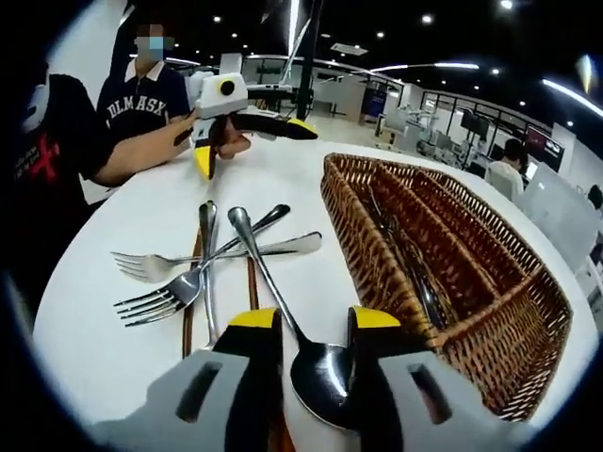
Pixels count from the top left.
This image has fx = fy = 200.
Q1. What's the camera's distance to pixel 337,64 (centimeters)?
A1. 425.5

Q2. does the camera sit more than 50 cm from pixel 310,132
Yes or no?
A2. no

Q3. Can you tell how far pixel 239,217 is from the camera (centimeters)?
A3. 17.3

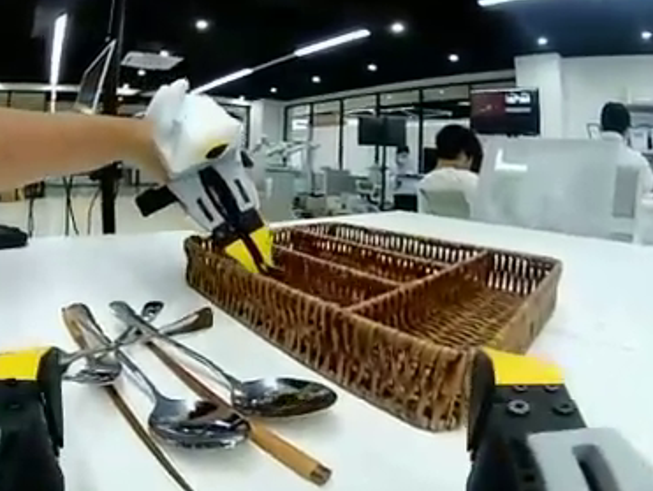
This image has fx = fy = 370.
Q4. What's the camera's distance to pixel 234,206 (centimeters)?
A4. 35.0

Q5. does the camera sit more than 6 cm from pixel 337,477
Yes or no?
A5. yes

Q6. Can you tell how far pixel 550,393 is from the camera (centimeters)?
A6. 8.0

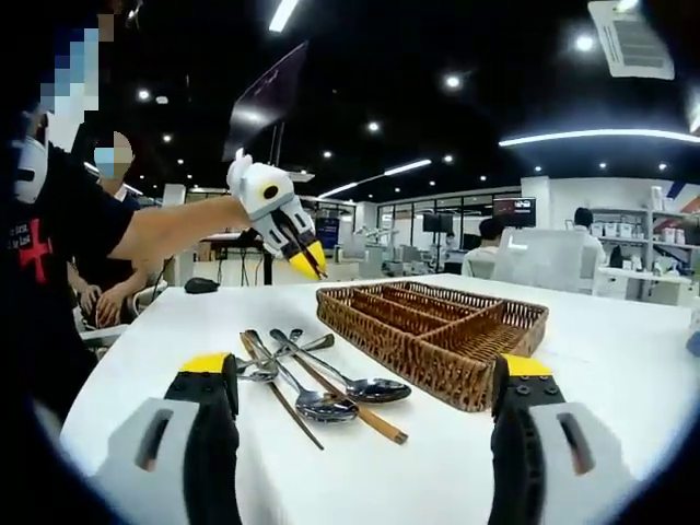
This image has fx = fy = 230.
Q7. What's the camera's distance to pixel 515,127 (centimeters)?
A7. 250.4

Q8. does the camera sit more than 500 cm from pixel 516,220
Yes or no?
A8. no

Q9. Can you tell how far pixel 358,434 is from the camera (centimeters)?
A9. 14.0

